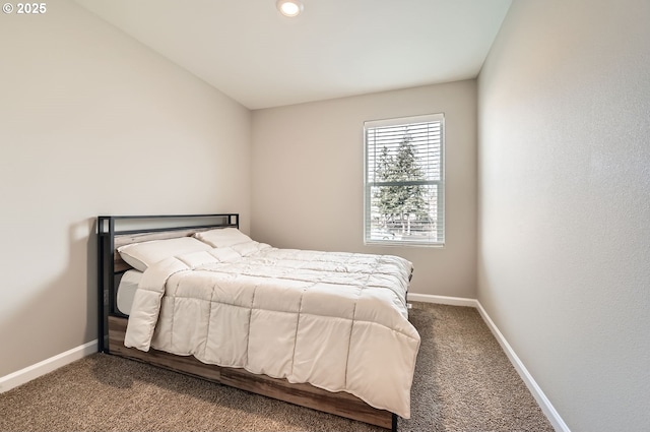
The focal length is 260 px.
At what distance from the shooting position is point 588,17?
3.61ft

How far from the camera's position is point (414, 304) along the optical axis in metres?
3.11

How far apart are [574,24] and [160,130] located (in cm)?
305

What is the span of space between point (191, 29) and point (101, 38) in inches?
26.9

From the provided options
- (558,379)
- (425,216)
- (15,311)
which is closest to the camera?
(558,379)

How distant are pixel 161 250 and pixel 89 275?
56 cm

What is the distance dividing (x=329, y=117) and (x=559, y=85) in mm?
2546

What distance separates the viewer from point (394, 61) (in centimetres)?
263

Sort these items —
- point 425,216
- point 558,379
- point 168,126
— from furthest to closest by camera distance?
point 425,216 > point 168,126 > point 558,379

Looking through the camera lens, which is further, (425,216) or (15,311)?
(425,216)

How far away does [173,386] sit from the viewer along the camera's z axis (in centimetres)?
163

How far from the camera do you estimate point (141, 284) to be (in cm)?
179

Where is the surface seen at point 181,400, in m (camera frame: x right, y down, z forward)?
(-0.83, 1.07, 1.50)

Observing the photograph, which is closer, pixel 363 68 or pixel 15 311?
pixel 15 311

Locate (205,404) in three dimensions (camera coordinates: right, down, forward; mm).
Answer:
(-677, 1065, 1479)

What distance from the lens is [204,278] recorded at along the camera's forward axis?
1729 mm

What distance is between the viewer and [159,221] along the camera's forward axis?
8.34ft

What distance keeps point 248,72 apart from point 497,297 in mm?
3313

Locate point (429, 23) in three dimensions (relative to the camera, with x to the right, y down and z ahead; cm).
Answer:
(84, -155, 211)

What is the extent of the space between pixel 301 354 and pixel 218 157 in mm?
2689

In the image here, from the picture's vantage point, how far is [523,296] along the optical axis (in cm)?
174

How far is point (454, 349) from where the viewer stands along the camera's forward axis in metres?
2.09
